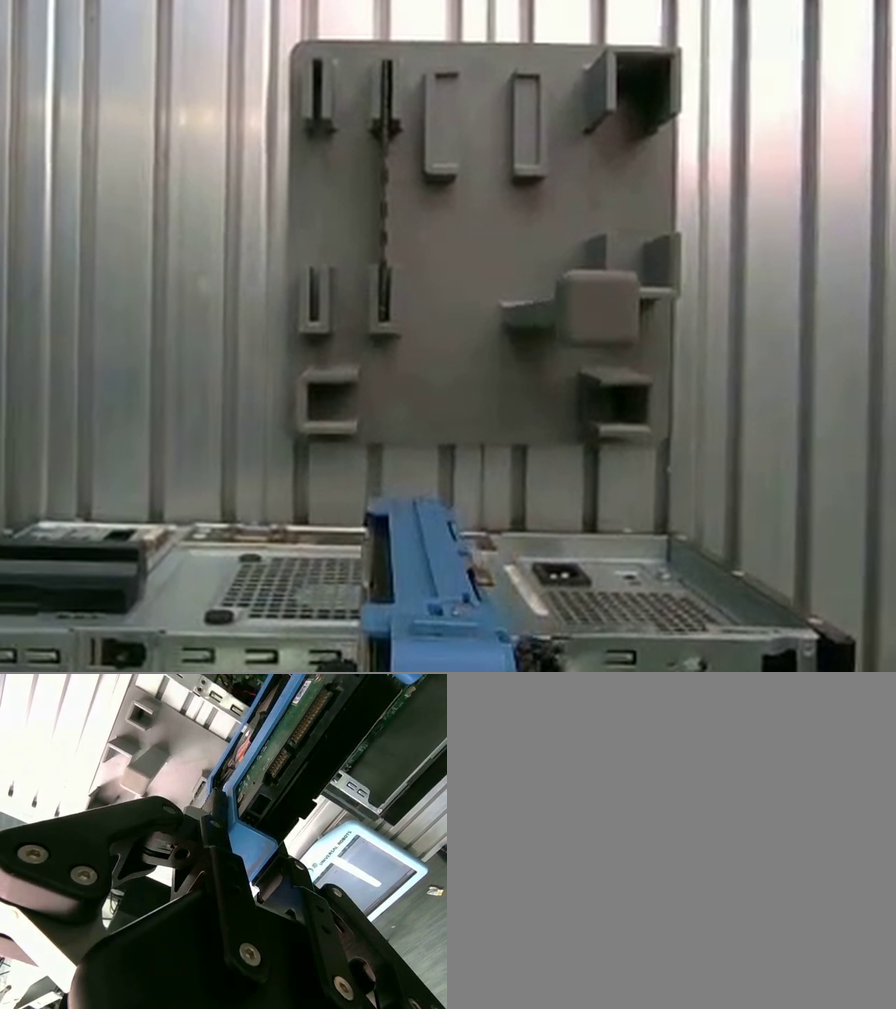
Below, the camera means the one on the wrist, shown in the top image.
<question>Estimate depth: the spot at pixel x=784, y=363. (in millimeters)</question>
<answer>Approx. 485mm</answer>
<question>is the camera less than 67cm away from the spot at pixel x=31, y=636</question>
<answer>Yes</answer>
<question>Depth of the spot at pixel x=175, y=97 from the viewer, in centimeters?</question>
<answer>Approx. 45.2cm</answer>
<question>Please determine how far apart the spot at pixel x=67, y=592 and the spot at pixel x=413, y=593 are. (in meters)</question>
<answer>Approx. 0.186m</answer>
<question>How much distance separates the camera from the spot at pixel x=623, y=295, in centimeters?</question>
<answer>Approx. 32.9cm</answer>
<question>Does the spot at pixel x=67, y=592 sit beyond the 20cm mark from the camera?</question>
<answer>Yes</answer>
